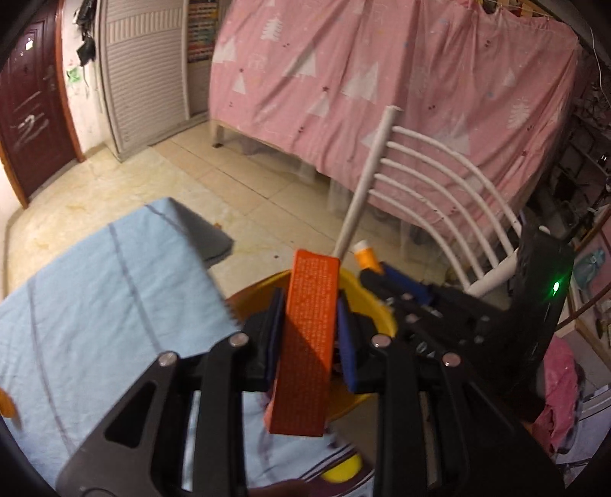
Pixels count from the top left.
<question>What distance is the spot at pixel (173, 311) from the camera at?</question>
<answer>about 0.176 m</answer>
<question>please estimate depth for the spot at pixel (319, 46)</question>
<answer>about 0.901 m</answer>
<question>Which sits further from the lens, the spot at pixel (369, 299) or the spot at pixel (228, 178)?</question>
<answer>the spot at pixel (228, 178)</answer>
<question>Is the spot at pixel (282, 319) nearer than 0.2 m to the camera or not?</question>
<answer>yes</answer>
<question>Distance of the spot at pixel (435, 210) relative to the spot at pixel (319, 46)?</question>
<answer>about 1.092 m</answer>
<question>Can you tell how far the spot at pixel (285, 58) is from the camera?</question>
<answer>about 1.003 m</answer>
